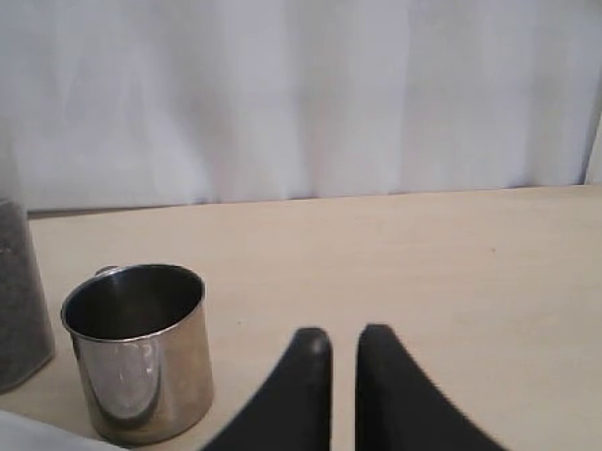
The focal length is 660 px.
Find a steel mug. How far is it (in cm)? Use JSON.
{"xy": [135, 323], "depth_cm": 44.2}
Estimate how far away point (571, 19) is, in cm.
66.0
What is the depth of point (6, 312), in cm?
43.2
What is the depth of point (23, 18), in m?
0.627
